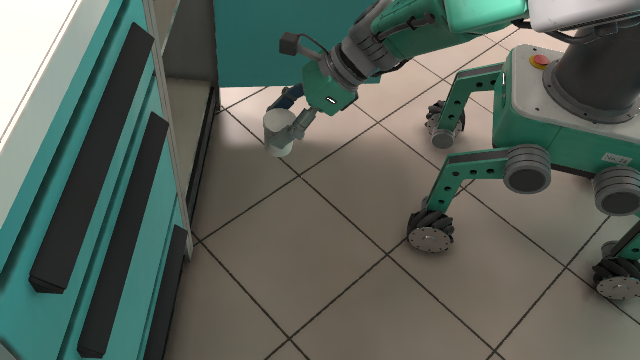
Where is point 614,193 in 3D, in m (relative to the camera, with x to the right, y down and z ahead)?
(0.568, 0.026, 1.018)

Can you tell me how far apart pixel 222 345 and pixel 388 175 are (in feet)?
2.02

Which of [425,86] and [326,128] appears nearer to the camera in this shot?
[326,128]

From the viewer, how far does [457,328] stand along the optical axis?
3.796 ft

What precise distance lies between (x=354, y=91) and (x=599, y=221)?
97.4 cm

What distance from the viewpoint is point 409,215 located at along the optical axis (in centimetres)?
133.5

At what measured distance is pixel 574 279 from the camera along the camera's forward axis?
126.6 cm

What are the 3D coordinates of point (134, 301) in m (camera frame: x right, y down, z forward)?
(-0.261, 0.171, 0.742)

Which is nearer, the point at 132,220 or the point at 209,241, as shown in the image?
the point at 132,220

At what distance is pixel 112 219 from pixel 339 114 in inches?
39.25

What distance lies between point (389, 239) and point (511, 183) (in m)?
0.34

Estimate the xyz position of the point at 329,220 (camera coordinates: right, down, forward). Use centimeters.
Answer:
(2.3, 10.0, 130.1)

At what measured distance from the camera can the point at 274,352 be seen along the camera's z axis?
1084 millimetres

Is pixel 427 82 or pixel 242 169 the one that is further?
pixel 427 82

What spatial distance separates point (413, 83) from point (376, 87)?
12.4 cm

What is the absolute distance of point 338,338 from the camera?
1115 mm

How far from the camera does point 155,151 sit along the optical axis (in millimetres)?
723

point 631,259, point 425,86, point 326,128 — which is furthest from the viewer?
point 425,86

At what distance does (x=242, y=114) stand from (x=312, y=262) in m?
0.51

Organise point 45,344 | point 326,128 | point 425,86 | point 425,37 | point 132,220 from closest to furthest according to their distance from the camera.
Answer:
point 45,344, point 425,37, point 132,220, point 326,128, point 425,86

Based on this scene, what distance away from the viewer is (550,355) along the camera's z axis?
1.14 m

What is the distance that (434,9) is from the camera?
0.48 meters

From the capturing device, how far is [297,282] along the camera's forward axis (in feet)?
3.90
